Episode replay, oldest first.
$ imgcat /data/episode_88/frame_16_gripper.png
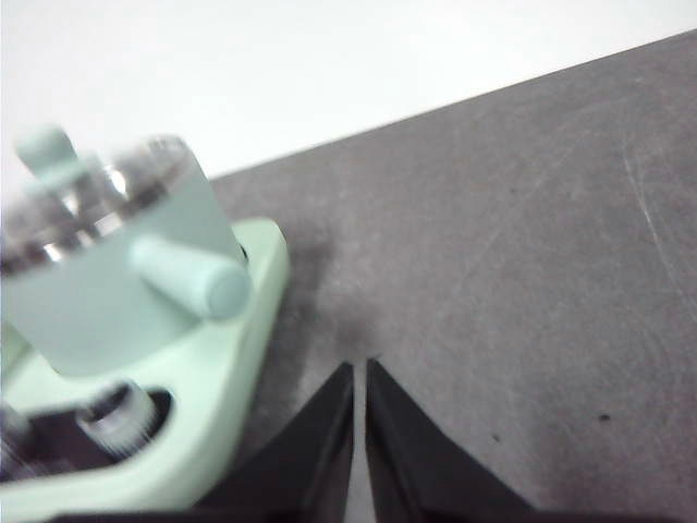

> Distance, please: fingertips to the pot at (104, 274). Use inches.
I estimate 8.3 in.
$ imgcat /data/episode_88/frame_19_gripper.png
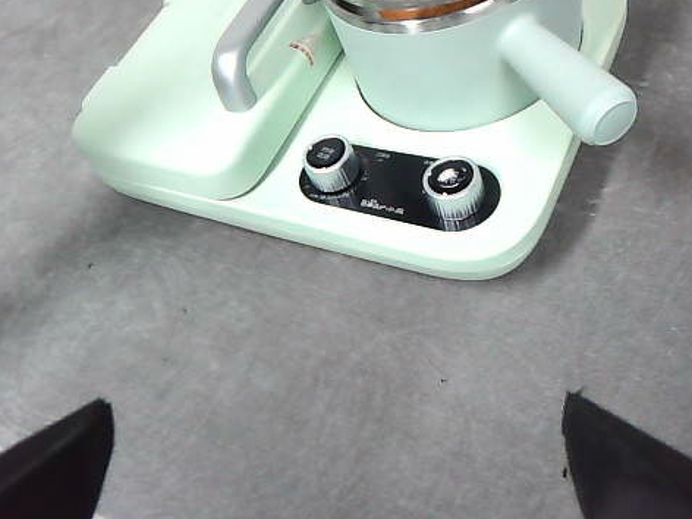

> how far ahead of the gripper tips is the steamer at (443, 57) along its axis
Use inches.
About 11.2 in.
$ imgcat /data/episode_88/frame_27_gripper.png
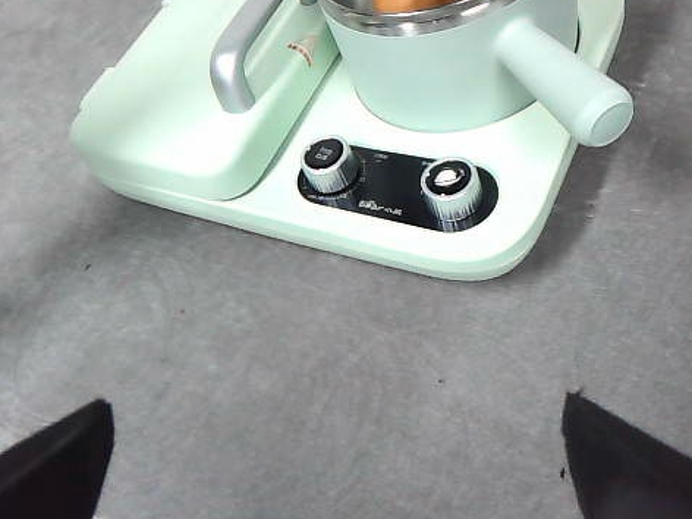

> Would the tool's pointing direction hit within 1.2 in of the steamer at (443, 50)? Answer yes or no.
No
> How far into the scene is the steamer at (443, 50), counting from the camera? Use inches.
Roughly 14.5 in.
